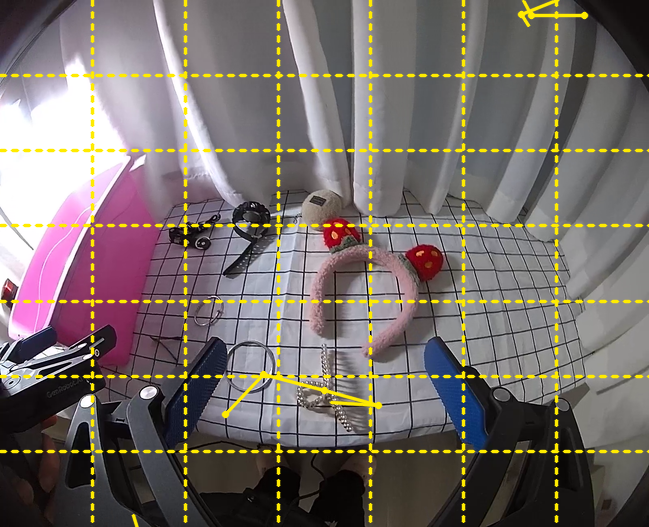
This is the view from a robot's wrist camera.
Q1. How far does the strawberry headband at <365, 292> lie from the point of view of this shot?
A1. ~35.7 centimeters

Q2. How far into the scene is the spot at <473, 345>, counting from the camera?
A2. ~30.2 centimeters

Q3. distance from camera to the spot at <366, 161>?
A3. ~33.7 centimeters

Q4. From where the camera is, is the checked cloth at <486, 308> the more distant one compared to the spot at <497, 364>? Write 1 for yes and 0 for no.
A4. 1

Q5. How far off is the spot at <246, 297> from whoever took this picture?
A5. ~35.9 centimeters

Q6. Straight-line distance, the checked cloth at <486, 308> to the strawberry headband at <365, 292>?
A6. ~19.7 centimeters

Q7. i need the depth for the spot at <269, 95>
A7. ~31.0 centimeters

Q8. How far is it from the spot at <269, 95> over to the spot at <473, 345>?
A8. ~48.7 centimeters

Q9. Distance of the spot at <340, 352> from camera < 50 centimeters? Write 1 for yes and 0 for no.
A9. 1

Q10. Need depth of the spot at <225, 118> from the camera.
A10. ~30.1 centimeters

